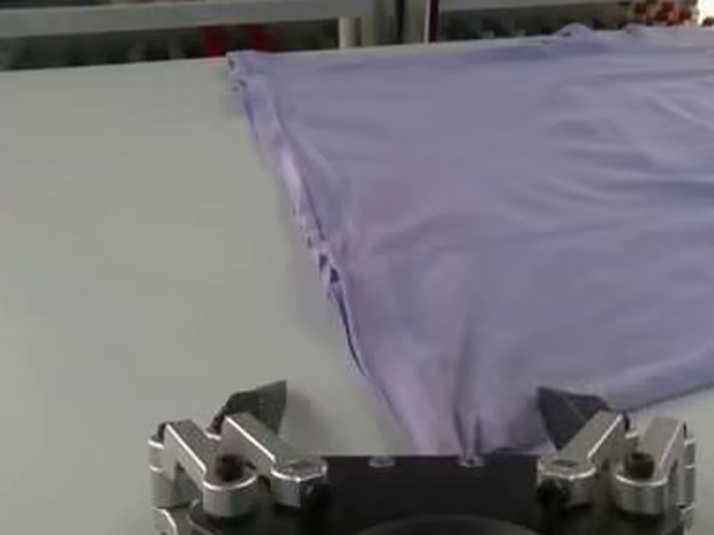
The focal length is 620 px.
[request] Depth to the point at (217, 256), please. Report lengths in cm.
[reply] 31.0 cm
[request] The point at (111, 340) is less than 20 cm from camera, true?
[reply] no
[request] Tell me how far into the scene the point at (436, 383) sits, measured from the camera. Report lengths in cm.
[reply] 23.4 cm
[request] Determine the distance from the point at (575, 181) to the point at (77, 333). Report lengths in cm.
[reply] 28.4 cm
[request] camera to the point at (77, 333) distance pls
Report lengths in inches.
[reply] 10.5 in
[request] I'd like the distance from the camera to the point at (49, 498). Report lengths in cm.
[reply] 20.4 cm
